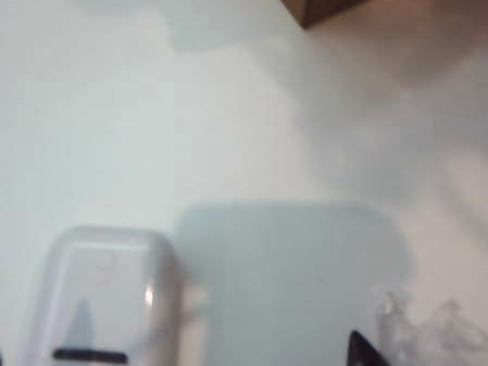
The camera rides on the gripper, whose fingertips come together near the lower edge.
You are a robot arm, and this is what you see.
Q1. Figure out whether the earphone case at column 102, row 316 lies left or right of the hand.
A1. Left.

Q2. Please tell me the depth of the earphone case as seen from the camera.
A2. ~6.0 inches.

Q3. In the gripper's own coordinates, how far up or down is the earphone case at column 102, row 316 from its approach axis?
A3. Down by 1.5 inches.

